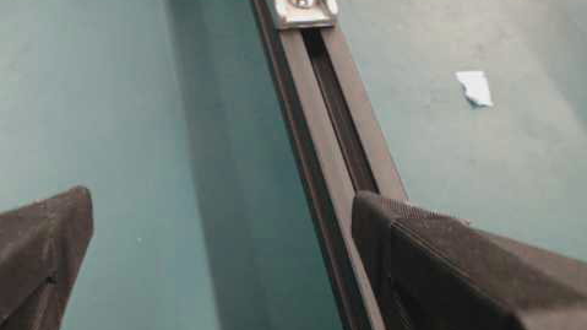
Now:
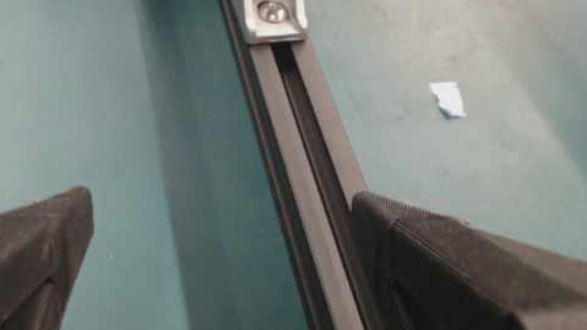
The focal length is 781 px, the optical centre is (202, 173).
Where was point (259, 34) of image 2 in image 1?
[288, 20]
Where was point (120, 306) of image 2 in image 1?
[149, 289]
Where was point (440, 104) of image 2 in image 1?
[467, 94]
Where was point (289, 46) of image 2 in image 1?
[319, 31]
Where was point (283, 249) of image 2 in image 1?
[311, 235]
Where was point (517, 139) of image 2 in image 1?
[545, 129]
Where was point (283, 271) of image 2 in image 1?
[311, 257]
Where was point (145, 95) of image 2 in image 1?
[172, 80]
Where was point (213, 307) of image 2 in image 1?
[241, 291]
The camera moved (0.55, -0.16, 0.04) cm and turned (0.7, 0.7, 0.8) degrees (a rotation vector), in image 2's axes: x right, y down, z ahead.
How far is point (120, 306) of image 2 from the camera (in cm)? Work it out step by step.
In image 1: (149, 289)
Lens distortion: small
Corrected for the turn = (149, 289) rotated by (-0.7, -0.7, -0.8) degrees = (141, 300)
Disparity in x = 141 − 120 = 21 px
Pixels from centre = 141 − 202 = -61 px
Depth = (focal length × move right − pixels from centre × move ahead) ÷ disparity = (781 × 0.55 − (-61) × 0.04) ÷ 21 = (429.55 − (-2.44)) ÷ 21 = 431.99 ÷ 21 = 20.6 cm
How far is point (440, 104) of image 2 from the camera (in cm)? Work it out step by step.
In image 1: (467, 94)
Lens distortion: small
Corrected for the turn = (467, 94) rotated by (-0.7, -0.7, -0.8) degrees = (455, 100)
Disparity in x = 455 − 440 = 15 px
Pixels from centre = 455 − 202 = 253 px
Depth = (focal length × move right − pixels from centre × move ahead) ÷ disparity = (781 × 0.55 − 253 × 0.04) ÷ 15 = (429.55 − 10.12) ÷ 15 = 419.43 ÷ 15 = 28.0 cm
